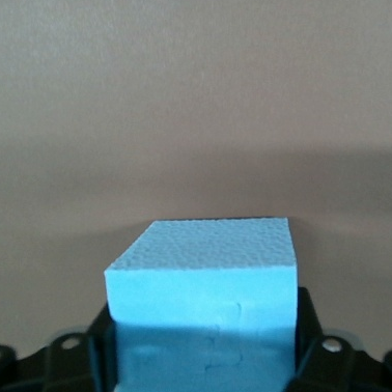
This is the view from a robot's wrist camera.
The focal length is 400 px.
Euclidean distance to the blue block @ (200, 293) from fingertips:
4 cm
